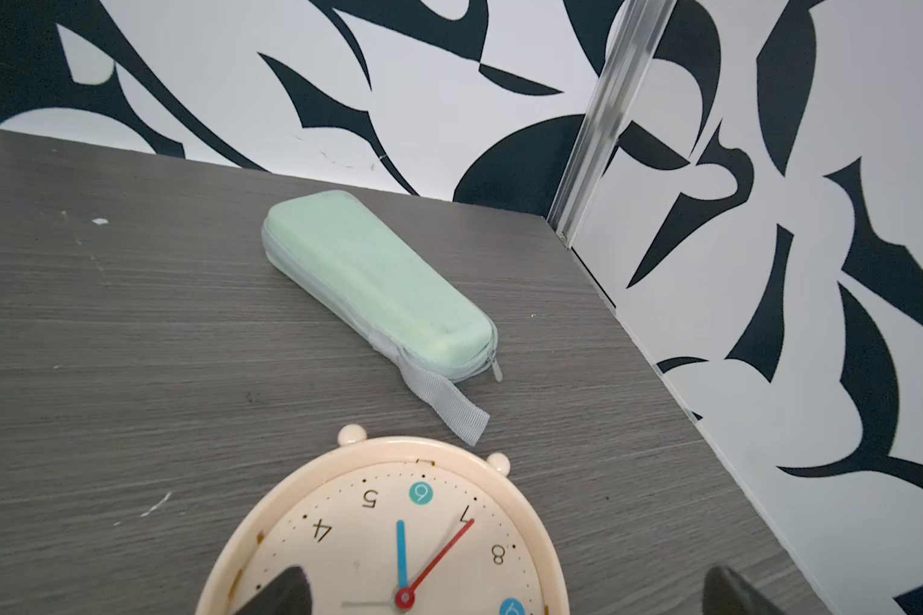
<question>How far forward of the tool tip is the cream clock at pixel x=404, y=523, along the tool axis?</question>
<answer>5.6 cm</answer>
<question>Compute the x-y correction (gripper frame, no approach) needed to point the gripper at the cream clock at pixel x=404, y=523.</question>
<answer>left 4.2 cm and down 4.5 cm</answer>
